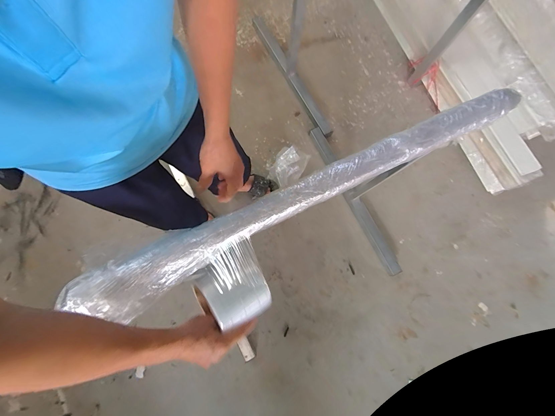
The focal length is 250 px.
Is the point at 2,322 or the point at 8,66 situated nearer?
the point at 8,66

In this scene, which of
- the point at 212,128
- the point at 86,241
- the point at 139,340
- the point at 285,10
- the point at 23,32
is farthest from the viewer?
the point at 285,10

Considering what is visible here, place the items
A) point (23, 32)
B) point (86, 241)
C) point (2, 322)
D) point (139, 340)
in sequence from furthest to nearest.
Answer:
point (86, 241) → point (139, 340) → point (2, 322) → point (23, 32)

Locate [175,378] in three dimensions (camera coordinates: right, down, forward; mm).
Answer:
(-416, 697, 1001)

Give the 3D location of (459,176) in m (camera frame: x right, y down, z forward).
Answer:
(0.856, -0.148, 1.153)

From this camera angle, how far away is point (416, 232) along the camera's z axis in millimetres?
1157

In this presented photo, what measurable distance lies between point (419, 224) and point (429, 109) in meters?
0.608

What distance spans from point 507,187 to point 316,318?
96.8 centimetres

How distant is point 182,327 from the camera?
36.5 centimetres

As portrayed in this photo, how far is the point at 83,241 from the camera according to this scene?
1.103 m

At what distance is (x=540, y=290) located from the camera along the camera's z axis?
1003mm

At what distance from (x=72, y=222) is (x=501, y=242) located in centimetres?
192.0

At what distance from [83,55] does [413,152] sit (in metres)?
0.440

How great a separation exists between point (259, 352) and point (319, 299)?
33.8 cm

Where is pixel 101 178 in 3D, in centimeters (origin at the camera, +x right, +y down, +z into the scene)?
(-31.8, -5.4, 44.3)

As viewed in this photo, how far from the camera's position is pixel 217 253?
0.375 m

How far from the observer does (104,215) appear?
113.4 cm

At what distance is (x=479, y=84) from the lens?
1.066 meters

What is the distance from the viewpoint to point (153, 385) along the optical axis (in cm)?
101.0

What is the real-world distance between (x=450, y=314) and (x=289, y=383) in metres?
0.730

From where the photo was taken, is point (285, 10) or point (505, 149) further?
point (285, 10)

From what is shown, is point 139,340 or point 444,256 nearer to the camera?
point 139,340

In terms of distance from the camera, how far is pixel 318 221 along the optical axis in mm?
1162
